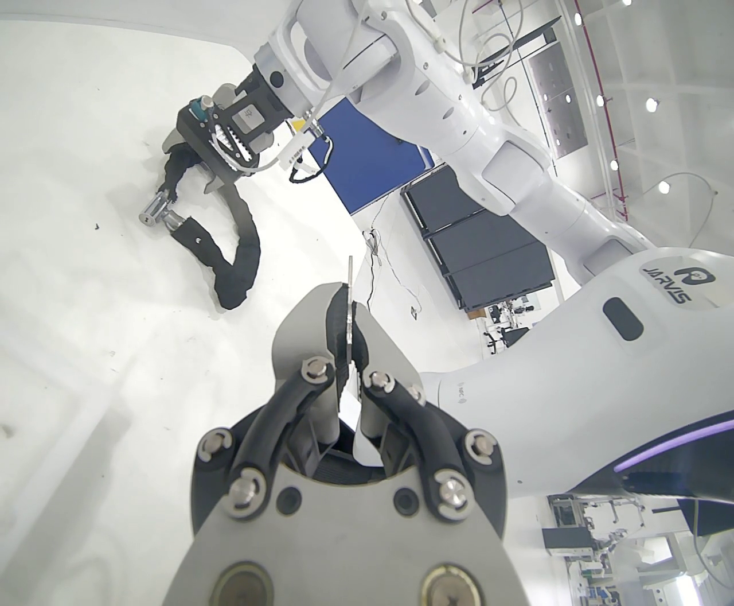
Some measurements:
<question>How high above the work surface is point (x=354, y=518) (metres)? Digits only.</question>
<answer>0.269</answer>
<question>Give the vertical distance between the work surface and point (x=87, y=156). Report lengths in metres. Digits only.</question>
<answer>0.000</answer>
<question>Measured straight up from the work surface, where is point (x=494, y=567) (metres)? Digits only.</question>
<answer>0.292</answer>
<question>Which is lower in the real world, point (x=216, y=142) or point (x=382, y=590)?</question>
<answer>point (x=216, y=142)</answer>
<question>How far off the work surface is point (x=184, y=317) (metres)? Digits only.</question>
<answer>0.000</answer>
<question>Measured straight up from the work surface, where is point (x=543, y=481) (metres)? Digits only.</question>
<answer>0.276</answer>
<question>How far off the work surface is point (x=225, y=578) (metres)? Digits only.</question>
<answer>0.252</answer>
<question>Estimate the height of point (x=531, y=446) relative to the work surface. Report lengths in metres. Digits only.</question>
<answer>0.277</answer>
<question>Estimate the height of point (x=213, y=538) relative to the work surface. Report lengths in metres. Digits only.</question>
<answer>0.247</answer>
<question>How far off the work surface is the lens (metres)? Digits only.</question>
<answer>0.309</answer>
